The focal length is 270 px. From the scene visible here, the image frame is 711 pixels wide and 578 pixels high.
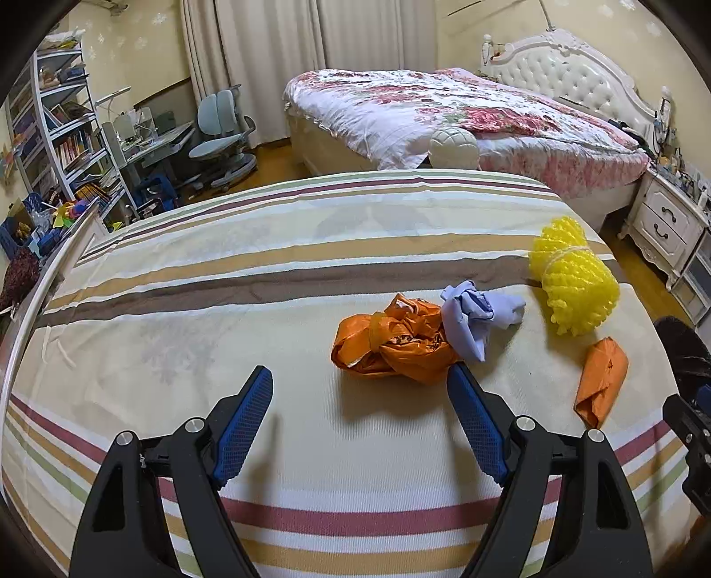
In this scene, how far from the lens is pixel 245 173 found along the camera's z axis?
1.840 meters

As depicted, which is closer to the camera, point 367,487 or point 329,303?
point 367,487

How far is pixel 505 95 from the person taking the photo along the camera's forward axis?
101.7 centimetres

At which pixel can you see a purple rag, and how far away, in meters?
[476,316], 0.104 meters

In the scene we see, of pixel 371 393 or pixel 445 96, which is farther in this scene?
pixel 445 96

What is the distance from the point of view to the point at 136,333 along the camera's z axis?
0.164 metres

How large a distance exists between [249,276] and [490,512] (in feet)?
0.682

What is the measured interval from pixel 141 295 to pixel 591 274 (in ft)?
1.119

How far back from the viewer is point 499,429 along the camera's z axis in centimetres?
6.8

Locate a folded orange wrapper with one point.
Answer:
(600, 380)

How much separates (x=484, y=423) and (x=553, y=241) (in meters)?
0.125

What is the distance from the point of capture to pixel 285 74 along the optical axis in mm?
1757

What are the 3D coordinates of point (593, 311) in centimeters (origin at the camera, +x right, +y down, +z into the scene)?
(12.8, 0.7, 10.8)

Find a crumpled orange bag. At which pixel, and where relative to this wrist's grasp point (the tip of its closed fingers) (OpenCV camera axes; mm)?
(391, 343), offset (13, -18, -26)

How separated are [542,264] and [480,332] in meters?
0.082

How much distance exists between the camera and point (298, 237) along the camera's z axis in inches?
8.54

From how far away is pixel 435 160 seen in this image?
0.406 meters

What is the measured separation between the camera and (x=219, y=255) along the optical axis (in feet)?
0.706

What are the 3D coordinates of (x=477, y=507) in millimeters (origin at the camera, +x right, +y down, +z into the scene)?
(51, 90, 84)

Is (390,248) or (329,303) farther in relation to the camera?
(390,248)

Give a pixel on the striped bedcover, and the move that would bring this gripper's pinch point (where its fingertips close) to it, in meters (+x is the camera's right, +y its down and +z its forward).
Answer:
(222, 276), offset (-0.107, -0.053, 0.064)
